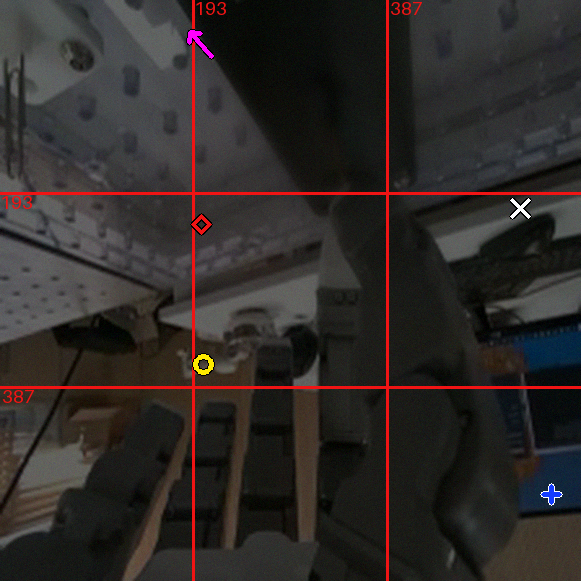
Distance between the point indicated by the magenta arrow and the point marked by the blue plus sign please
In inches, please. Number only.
39.1

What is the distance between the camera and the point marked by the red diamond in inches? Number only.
10.2

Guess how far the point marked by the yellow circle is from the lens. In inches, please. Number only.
104.5

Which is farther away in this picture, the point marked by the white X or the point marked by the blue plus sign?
point marked by the blue plus sign

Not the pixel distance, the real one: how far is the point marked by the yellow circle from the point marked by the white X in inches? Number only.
94.7

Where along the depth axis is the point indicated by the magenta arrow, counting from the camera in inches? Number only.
5.2

